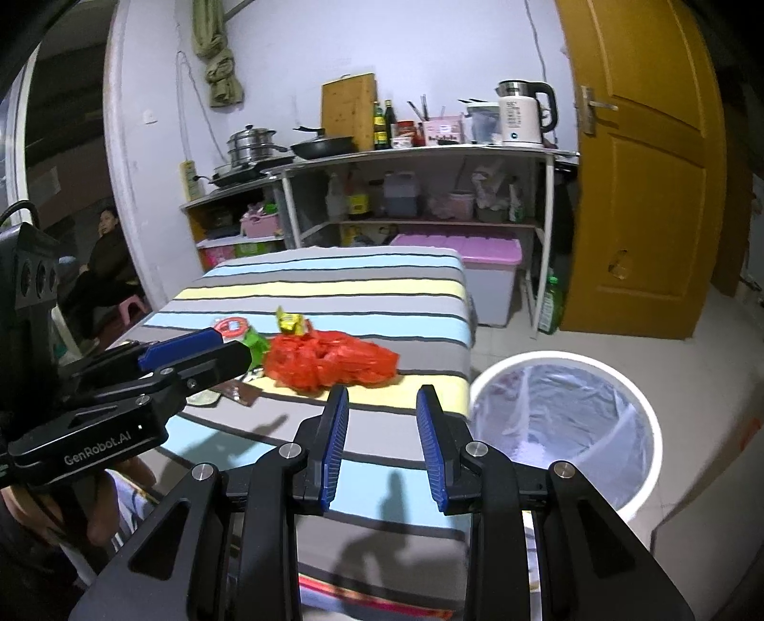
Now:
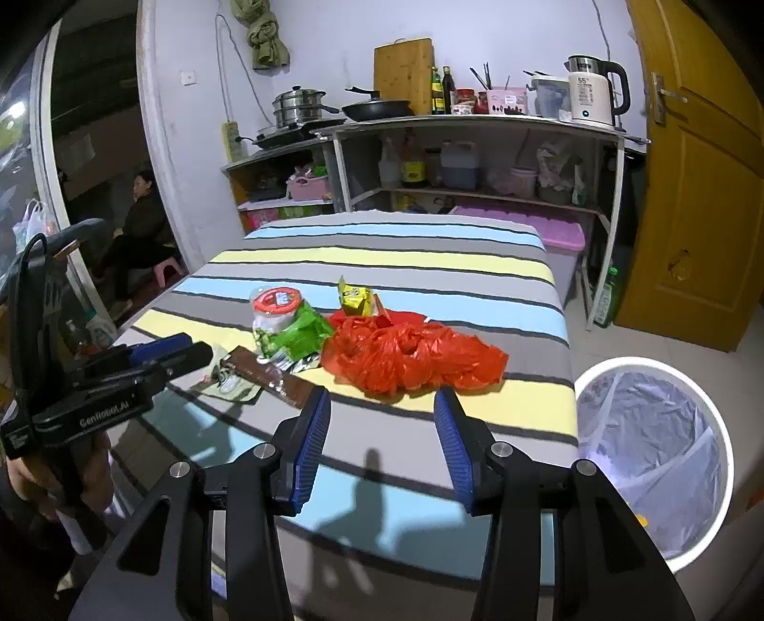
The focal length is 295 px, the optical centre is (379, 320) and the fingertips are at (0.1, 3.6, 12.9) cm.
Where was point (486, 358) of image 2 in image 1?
[380, 357]
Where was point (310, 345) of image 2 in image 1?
[255, 359]
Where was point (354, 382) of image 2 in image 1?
[287, 384]
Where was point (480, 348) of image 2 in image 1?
[375, 350]
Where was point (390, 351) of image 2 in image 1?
[307, 356]
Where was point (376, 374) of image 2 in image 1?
[299, 375]
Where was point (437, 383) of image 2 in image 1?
[346, 380]
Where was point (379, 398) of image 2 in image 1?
[306, 394]
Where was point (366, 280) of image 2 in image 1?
[302, 308]
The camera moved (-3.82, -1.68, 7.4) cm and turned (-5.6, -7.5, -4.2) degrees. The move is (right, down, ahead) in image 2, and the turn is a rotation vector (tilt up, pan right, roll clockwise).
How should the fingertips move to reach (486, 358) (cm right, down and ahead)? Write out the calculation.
Match in image 1: (380, 357)
Lens distortion: too large to triangulate
Depth: about 18.8 cm
Right of the camera: about 7.2 cm
Down from the camera: about 2.5 cm
Offset = (right, down, depth) - fingertips = (7.2, 2.5, 18.8) - (0.1, 3.6, 12.9) = (7.1, -1.1, 5.9) cm
Between the fingers? no
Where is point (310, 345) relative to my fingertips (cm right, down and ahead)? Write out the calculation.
Match in image 1: (255, 359)
Lens distortion: too large to triangulate
Depth: about 24.4 cm
Right of the camera: about -5.9 cm
Down from the camera: about 2.1 cm
Offset = (right, down, depth) - fingertips = (-5.9, 2.1, 24.4) - (0.1, 3.6, 12.9) = (-6.0, -1.5, 11.5) cm
Between the fingers? no
